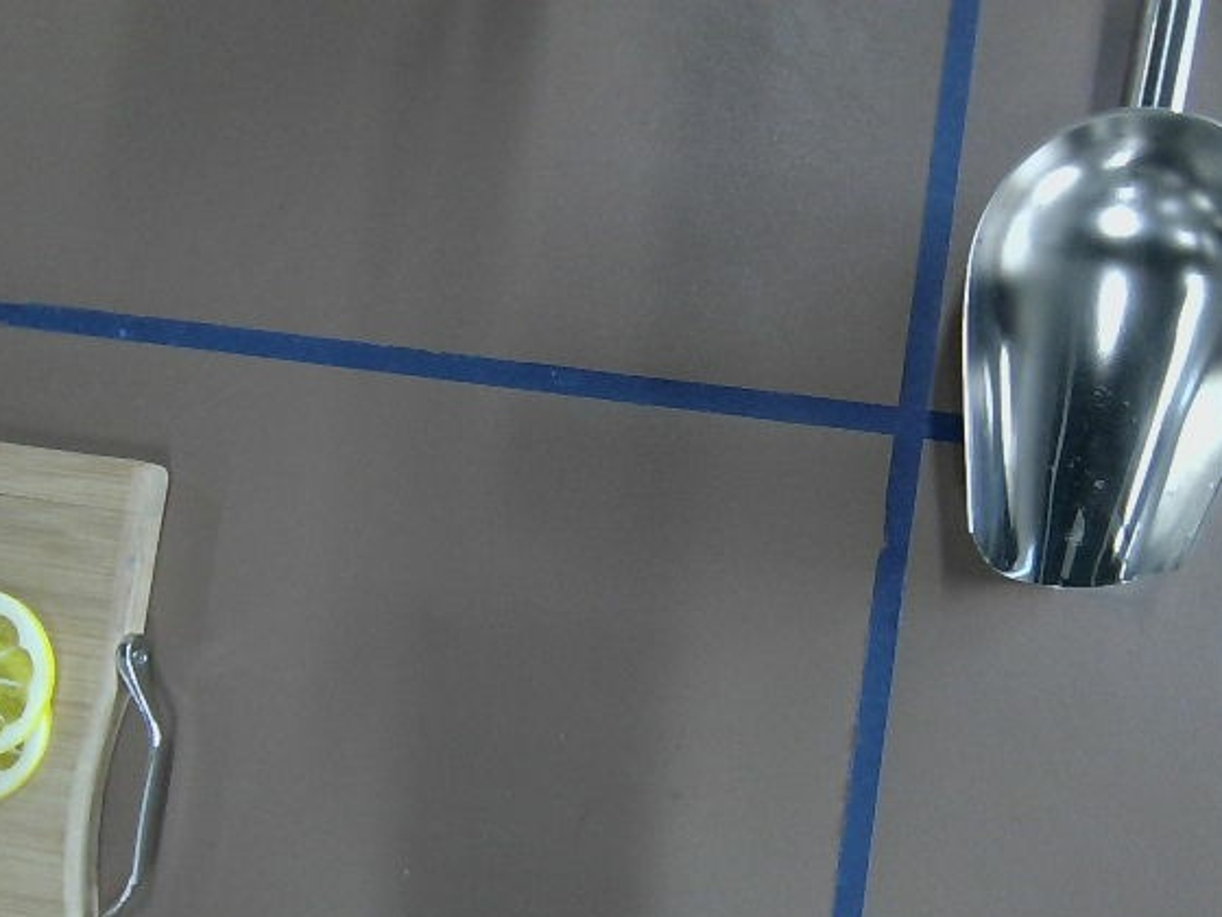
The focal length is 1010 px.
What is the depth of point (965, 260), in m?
0.35
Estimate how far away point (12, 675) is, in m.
0.34
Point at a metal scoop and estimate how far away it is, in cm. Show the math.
Location: (1135, 249)
Edge pixels: (1032, 579), (1182, 111)
Size in the image = √((1182 − 1032)² + (579 − 111)²) = 491 px
Real size ≈ 14.9 cm
Depth = focal length × real size ÷ size in the image = 1010 × 14.9 ÷ 491 = 30.6 cm
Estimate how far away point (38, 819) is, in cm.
34.6
